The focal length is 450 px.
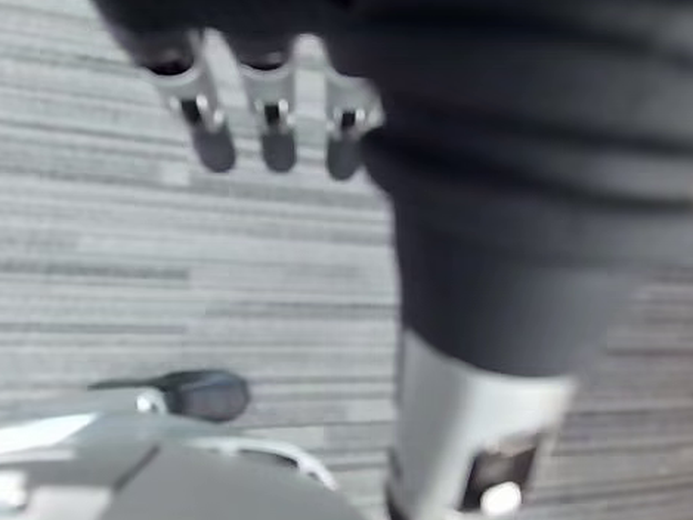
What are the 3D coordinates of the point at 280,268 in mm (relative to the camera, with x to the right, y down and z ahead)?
(-94, 10, 617)

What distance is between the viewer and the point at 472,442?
0.074 m

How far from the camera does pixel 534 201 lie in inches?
1.98

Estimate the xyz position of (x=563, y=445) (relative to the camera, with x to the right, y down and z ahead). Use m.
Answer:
(0.333, 0.285, 0.700)

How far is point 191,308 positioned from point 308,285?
0.157 metres

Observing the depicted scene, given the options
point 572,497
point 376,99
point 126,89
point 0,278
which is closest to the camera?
point 376,99

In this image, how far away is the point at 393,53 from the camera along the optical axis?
0.050 m

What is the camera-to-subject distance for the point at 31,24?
0.589 meters

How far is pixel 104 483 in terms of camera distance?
100 mm

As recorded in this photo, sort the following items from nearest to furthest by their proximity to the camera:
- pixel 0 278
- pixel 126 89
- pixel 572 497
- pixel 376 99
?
pixel 376 99
pixel 0 278
pixel 126 89
pixel 572 497

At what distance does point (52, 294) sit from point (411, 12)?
0.623 meters

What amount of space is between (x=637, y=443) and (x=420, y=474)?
843mm

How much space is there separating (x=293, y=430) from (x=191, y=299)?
0.718ft

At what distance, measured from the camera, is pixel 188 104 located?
0.452ft

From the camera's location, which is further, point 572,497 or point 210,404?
point 572,497

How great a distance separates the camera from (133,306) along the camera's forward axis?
0.563 metres

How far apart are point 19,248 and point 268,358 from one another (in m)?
0.336

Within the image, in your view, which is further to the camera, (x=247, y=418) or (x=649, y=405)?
(x=649, y=405)

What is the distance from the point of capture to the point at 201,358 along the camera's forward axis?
0.572m

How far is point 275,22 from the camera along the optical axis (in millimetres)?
67

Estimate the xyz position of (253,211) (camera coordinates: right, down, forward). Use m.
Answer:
(-0.132, -0.068, 0.621)

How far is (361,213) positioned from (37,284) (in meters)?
0.430

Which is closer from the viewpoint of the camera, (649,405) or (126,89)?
(126,89)
